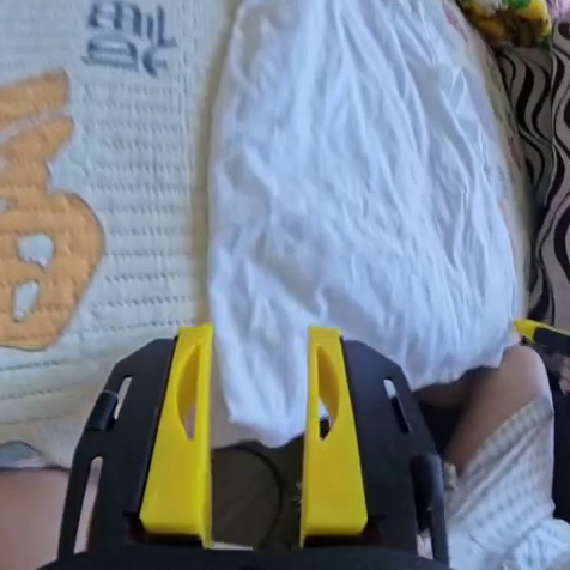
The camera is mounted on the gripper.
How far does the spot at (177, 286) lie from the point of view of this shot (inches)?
8.1 inches
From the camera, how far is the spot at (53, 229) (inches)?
6.4 inches
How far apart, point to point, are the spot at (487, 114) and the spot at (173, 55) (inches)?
31.7 inches
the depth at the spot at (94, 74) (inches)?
7.2 inches
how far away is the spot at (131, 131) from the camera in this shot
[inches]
7.7 inches
